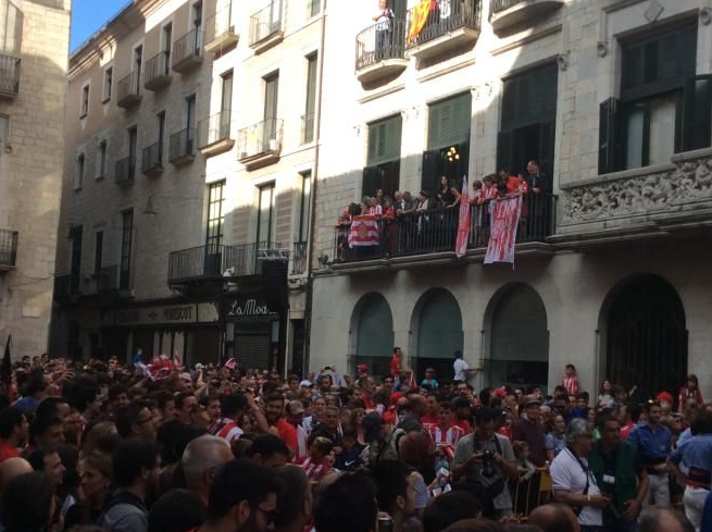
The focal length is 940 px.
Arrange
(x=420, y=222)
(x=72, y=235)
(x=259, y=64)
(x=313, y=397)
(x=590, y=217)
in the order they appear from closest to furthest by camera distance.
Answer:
(x=313, y=397)
(x=590, y=217)
(x=420, y=222)
(x=259, y=64)
(x=72, y=235)

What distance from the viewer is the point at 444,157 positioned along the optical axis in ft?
76.9

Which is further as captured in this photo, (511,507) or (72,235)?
(72,235)

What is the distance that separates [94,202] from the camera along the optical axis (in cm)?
4410

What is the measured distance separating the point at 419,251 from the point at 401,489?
17574 mm

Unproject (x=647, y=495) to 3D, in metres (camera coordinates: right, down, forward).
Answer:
(3.43, 2.70, 10.95)

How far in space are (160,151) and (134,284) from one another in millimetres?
5565

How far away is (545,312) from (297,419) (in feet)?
29.9

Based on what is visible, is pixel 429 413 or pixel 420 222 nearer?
pixel 429 413

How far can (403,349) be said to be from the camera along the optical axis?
77.2ft

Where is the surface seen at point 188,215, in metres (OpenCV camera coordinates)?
(-6.19, -1.84, 35.14)

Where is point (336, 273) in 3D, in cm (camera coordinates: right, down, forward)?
(-54, 21, 2612)

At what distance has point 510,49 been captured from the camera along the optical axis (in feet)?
70.5

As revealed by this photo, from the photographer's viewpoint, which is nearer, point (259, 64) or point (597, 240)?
point (597, 240)

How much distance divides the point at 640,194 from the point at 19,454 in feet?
41.2

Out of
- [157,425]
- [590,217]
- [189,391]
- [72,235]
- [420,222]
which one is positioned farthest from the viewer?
[72,235]

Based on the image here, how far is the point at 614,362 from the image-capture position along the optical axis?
60.1ft

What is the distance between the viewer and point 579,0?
1976 centimetres

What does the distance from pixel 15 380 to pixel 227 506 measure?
12733 mm

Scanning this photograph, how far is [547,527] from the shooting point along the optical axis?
4566mm

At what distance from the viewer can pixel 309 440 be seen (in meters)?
10.3

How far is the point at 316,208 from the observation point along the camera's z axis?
27862 mm

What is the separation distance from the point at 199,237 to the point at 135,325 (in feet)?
21.2
